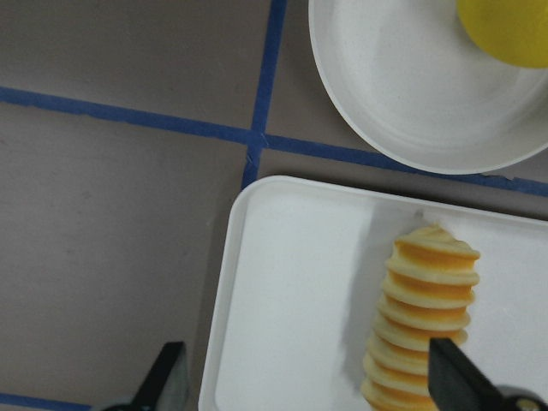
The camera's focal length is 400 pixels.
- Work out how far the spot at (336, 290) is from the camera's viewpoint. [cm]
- The spot at (336, 290) sits about 30.0 centimeters away.
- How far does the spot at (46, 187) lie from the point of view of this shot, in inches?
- About 10.9 inches from the camera.
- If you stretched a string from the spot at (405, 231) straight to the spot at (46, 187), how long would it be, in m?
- 0.256 meters
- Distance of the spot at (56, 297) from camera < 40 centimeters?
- Yes.
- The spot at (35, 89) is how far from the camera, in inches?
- Maybe 10.3 inches.
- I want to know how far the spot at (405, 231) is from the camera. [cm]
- It's roughly 29.1 centimeters from the lens.
